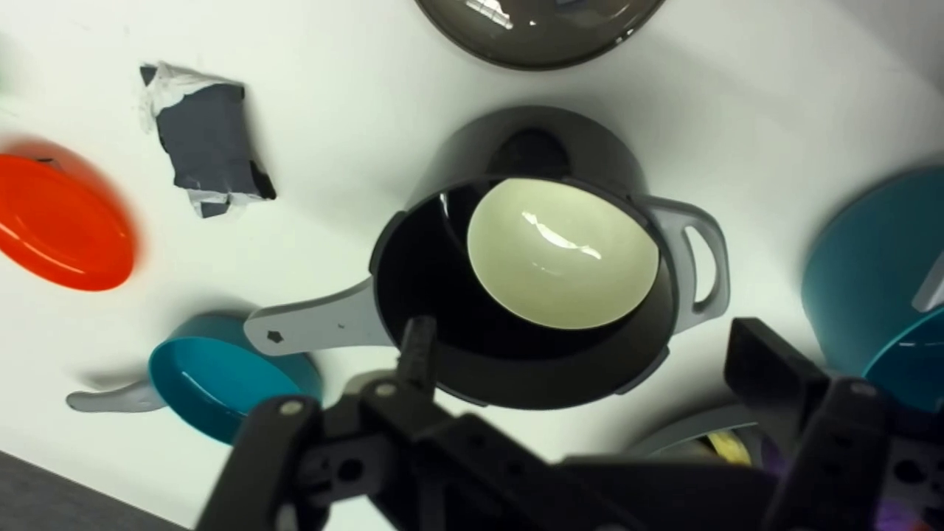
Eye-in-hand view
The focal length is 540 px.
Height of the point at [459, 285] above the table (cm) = 2.9
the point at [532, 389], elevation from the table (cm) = 6.9
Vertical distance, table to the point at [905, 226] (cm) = 4.0
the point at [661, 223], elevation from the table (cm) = 7.3
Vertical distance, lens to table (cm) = 23.2
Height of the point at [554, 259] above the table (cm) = 2.1
